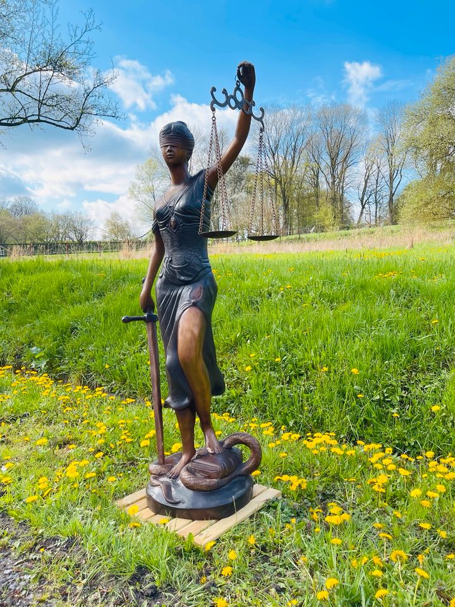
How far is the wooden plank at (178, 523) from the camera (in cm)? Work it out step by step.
Endpoints: (166, 523), (191, 522)
True size ≈ 15.7 cm
Size in pixels = √((191 - 166)² + (523 - 522)²) = 25 px
Focal length ≈ 400 px
Distance from the camera = focal length × true size / size in pixels = 400 × 15.7 / 25 = 251.2 cm
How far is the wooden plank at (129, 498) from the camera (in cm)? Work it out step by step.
Endpoints: (118, 506), (145, 492)
True size ≈ 22.7 cm
Size in pixels = √((145 - 118)² + (506 - 492)²) = 30 px
Distance from the camera = focal length × true size / size in pixels = 400 × 22.7 / 30 = 302.7 cm
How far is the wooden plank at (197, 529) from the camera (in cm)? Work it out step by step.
Endpoints: (185, 537), (213, 520)
True size ≈ 20.8 cm
Size in pixels = √((213 - 185)² + (537 - 520)²) = 33 px
Distance from the camera = focal length × true size / size in pixels = 400 × 20.8 / 33 = 252.1 cm
